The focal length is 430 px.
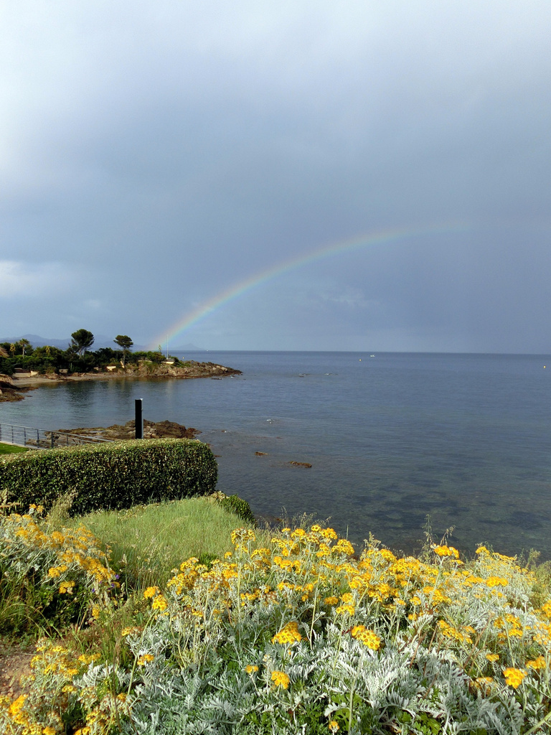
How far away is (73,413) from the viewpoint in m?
42.9

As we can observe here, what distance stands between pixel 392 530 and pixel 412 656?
43.0ft

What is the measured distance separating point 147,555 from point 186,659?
125 inches

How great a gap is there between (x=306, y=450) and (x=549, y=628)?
25.7 meters

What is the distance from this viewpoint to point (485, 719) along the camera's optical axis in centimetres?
270

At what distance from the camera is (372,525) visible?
51.7 feet

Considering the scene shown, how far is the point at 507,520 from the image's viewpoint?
55.5 ft

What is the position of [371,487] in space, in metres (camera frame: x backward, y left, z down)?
(-20.50, -4.55, 5.75)

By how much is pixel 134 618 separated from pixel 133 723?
1.29 meters

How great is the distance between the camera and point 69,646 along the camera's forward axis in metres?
3.65

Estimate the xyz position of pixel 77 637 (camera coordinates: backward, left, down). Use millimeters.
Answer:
(-3616, 1680, 2294)

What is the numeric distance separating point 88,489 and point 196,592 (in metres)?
9.07

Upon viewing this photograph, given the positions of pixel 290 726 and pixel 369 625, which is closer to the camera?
pixel 290 726

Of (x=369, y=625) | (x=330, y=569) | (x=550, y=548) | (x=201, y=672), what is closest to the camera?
(x=201, y=672)

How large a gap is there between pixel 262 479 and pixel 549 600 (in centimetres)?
1769

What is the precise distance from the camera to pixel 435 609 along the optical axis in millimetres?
4017

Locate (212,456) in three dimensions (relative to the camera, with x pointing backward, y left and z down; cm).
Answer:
(-1464, 215, 308)

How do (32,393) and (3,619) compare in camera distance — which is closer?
(3,619)

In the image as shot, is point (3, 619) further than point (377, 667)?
Yes

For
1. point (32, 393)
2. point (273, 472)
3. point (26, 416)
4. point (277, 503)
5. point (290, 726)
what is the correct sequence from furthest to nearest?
point (32, 393) > point (26, 416) > point (273, 472) > point (277, 503) > point (290, 726)

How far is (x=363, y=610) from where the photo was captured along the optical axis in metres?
3.61

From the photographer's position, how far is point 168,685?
9.32 feet

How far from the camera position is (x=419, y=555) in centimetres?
1302
